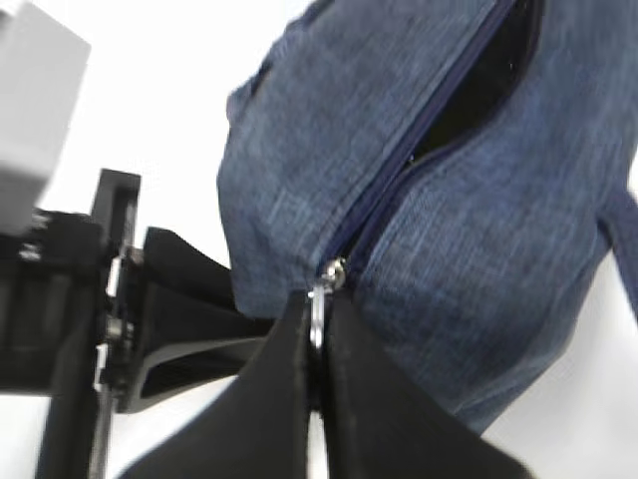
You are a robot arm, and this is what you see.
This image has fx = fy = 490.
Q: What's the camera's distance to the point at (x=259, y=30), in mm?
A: Roughly 505 mm from the viewpoint.
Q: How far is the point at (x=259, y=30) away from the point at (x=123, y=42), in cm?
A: They're about 15.5 cm apart.
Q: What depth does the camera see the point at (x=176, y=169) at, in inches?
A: Depth: 16.8 in.
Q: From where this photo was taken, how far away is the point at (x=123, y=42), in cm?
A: Estimated at 53.5 cm.
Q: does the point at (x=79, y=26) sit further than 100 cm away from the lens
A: nope
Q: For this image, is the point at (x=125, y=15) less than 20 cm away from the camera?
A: nope
